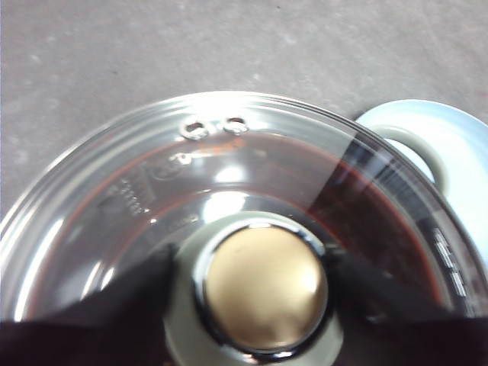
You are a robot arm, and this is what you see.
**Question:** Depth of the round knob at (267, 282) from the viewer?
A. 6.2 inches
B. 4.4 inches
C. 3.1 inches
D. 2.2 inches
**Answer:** B

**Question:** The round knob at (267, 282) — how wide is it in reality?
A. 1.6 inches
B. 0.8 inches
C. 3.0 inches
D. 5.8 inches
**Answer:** A

